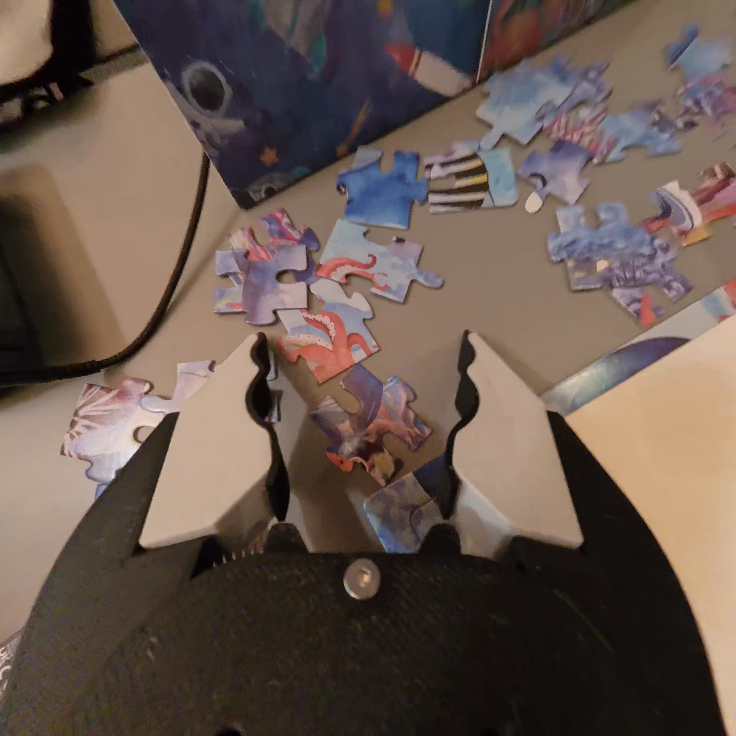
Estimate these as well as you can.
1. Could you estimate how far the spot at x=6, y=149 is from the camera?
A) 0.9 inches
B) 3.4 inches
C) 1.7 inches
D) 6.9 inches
D
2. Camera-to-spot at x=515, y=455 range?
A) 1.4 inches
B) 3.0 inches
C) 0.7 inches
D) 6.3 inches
B
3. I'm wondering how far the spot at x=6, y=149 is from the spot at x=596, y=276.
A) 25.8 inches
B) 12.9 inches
B
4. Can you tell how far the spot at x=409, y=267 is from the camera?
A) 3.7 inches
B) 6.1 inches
B
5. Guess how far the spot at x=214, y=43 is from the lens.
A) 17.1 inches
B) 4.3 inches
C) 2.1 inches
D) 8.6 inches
B
